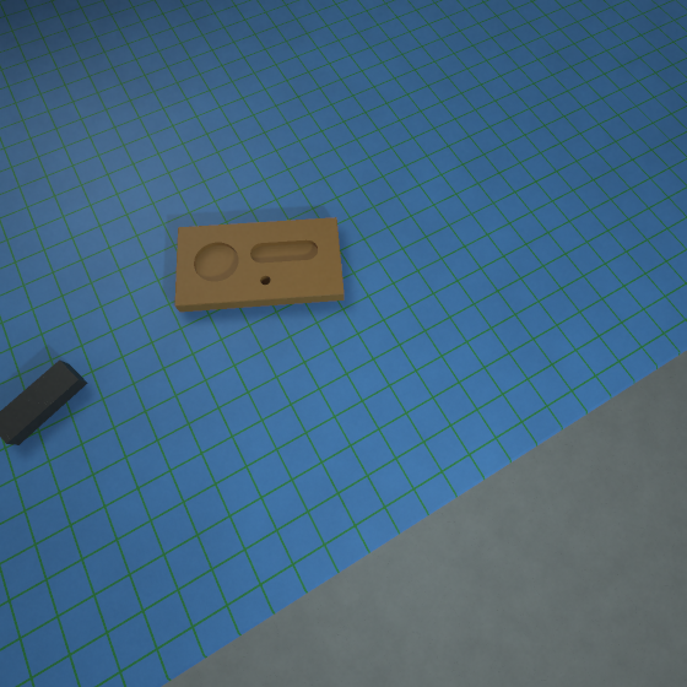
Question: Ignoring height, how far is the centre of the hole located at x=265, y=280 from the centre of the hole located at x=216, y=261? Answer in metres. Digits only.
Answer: 0.037

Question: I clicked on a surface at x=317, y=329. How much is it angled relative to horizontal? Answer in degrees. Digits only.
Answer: 0

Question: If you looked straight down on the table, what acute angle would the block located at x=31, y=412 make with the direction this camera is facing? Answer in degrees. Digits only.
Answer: 38

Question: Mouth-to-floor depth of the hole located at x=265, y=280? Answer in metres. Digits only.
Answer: 0.009

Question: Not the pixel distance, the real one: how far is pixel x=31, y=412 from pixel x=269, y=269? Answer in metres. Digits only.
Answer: 0.170

